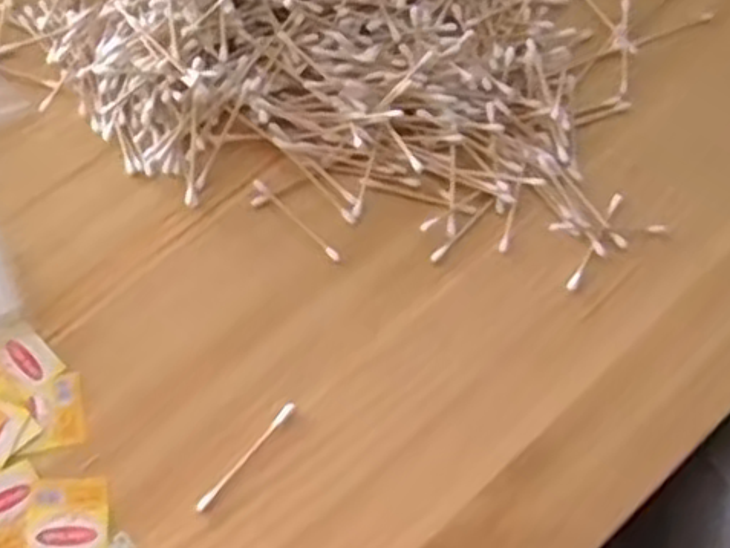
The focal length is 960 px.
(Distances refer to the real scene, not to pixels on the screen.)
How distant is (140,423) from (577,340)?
23.6 cm

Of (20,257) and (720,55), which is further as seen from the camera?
(720,55)

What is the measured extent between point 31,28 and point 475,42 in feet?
0.886

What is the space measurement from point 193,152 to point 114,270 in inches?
3.14

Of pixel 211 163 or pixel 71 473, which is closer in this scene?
pixel 71 473

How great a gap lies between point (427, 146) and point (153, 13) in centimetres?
17.7

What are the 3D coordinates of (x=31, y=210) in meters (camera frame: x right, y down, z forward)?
(-0.188, -0.036, 0.525)

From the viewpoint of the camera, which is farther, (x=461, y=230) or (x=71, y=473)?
(x=461, y=230)

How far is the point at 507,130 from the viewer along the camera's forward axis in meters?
0.557

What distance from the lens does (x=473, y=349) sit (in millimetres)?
523

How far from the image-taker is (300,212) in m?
0.540

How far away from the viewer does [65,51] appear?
55.7cm

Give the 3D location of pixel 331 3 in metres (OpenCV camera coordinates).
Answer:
(-0.020, -0.162, 0.569)

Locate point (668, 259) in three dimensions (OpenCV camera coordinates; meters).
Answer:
(0.166, -0.008, 0.541)

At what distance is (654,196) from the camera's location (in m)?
0.552

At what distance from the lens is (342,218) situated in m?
0.540

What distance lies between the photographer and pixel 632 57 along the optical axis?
0.580 meters

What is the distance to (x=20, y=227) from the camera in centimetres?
51.8

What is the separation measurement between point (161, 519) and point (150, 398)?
0.061 m

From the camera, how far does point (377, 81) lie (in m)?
0.554

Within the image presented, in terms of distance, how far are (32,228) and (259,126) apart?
14.0 cm
